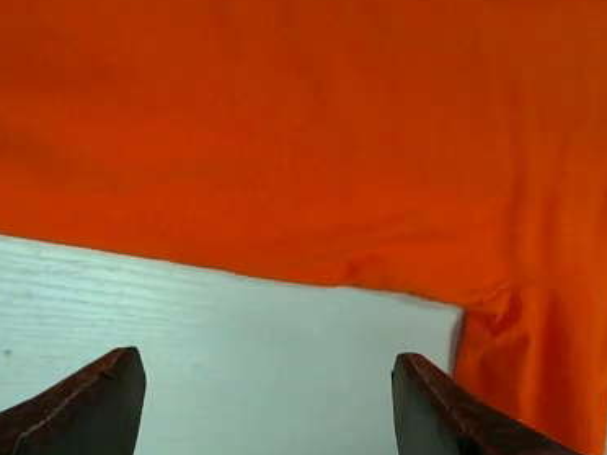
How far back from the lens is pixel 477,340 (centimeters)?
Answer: 41.2 cm
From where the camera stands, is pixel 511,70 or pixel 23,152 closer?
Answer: Pixel 23,152
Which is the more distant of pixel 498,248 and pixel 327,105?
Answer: Pixel 498,248
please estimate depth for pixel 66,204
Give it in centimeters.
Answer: 25.3 cm
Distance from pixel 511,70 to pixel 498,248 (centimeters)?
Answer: 10.7 cm
